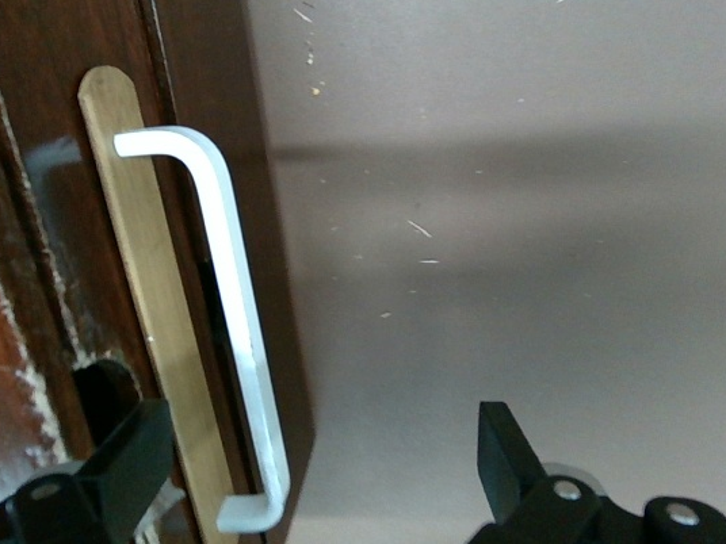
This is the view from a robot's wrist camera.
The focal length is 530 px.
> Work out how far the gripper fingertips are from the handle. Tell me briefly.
7.4 centimeters, roughly.
